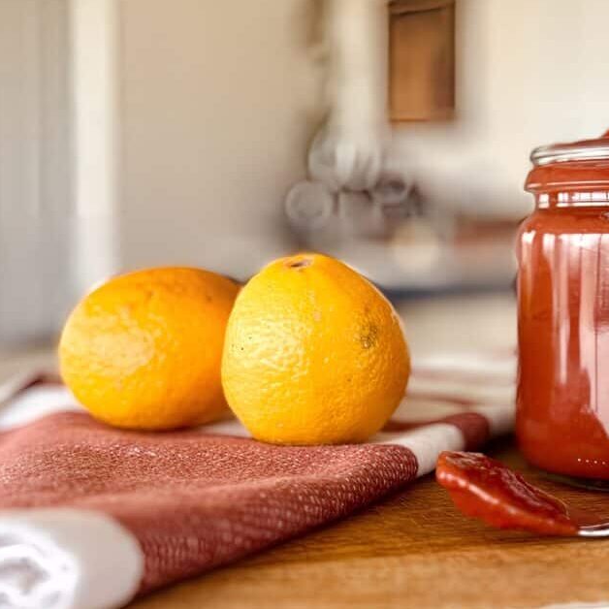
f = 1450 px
range the orange citrus fruit seen at (x=313, y=354) to the metal spoon seen at (x=567, y=521): 11.1 centimeters
viewer distance to the orange citrus fruit seen at (x=313, y=354): 49.1 centimeters
the orange citrus fruit seen at (x=313, y=354) physical width: 6.6 centimeters
